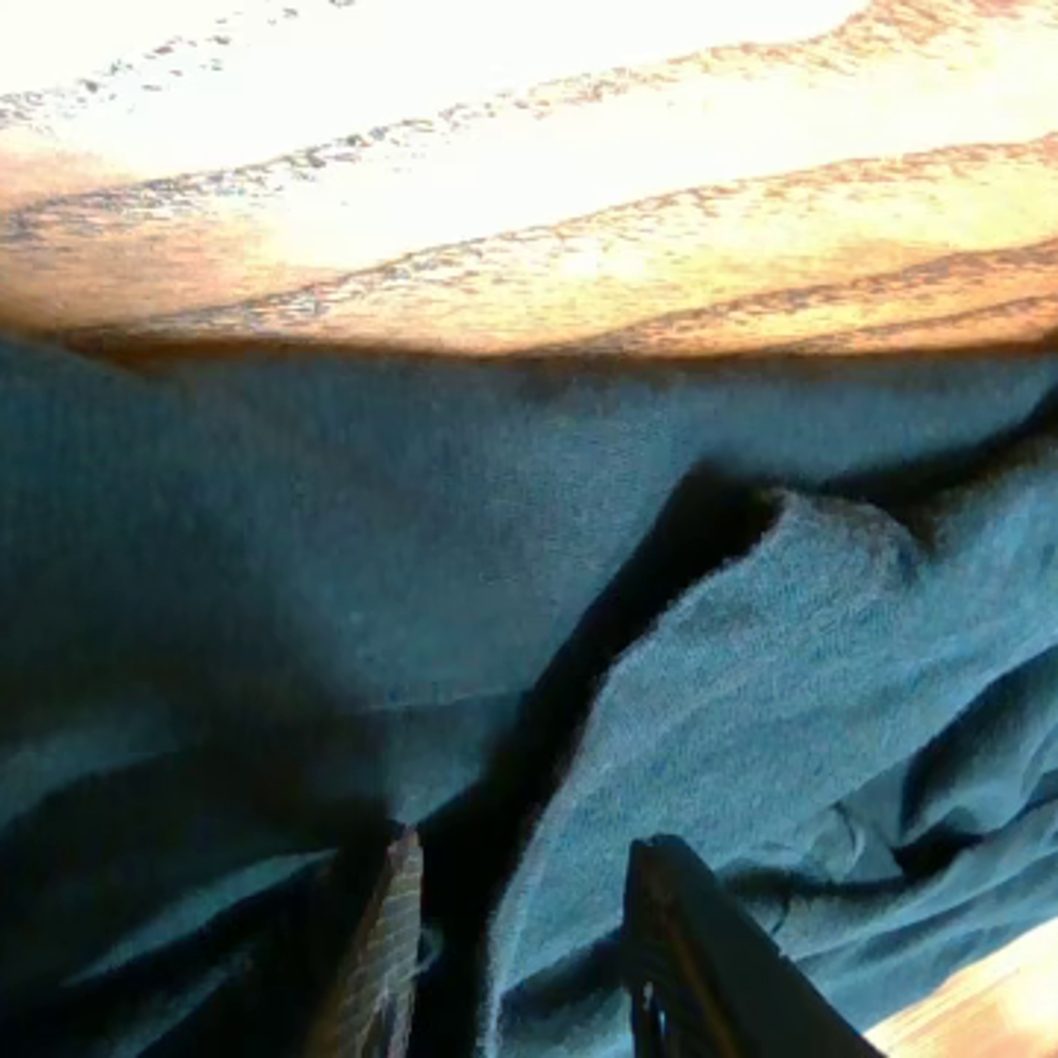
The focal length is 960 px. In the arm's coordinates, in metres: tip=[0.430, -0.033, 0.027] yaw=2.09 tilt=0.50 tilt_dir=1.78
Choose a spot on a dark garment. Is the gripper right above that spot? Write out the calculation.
Dark garment: at (66, 627)
Where the gripper would land: (412, 688)
Gap right in the image ≈ -0.034 m
Gap up in the image ≈ 0.024 m
Image right, in the arm's axes = (cos(yaw), sin(yaw)) = (cos(2.09), sin(2.09)) = (-0.496, 0.868)
Image up, in the arm's axes = (-sin(yaw), cos(yaw)) = (-0.868, -0.496)
Move = gap right × image right + gap up × image up = -0.034 × (-0.496, 0.868) + 0.024 × (-0.868, -0.496) = (-0.004, -0.041) m
Goal = tip + move = (0.430, -0.033) + (-0.004, -0.041) = (0.426, -0.074) m
Distance to move = √((-0.004)² + (-0.041)²) = 0.041 m
Lined up (within 0.02 m)? 0.041 ≥ 0.02, so no
